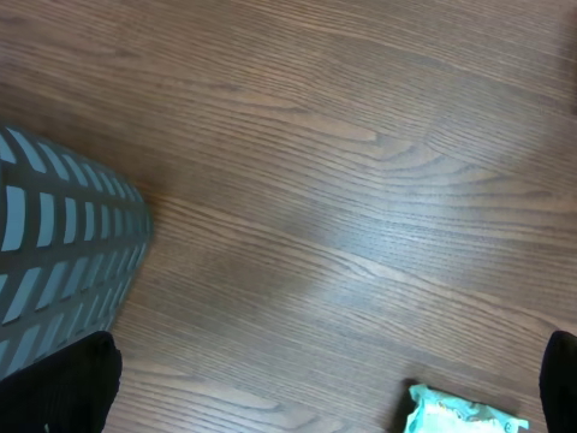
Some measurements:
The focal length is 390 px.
What distance is pixel <47, 158> from the camera at in m? No need to be exact. Leave out the unit.
0.20
What distance is pixel <97, 147> from the camera at in m? No need to be exact. Leave out the unit.
0.39
What distance is pixel <219, 224> from the camera at in m? No need to be exact. Leave out the unit.
0.39
